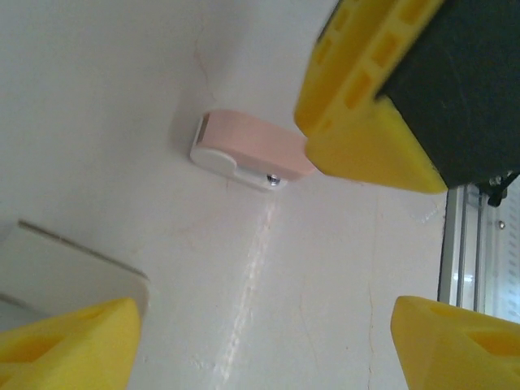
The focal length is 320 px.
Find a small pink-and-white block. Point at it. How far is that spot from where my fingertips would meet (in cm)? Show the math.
Where the fingertips would meet: pixel (265, 313), depth ≈ 9.4 cm
Small pink-and-white block: pixel (244, 150), depth ≈ 16.1 cm
Ahead = object depth − fingertip depth = 16.1 − 9.4 = 6.7 cm
Right of the fingertips ≈ -1.0 cm
Down from the fingertips ≈ -5.7 cm
Total distance = √(ahead² + right² + down²) = √(6.7² + (-1.0)² + (-5.7)²) = 8.9 cm
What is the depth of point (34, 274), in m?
0.118
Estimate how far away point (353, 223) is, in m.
0.240
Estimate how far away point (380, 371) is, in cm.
23.2
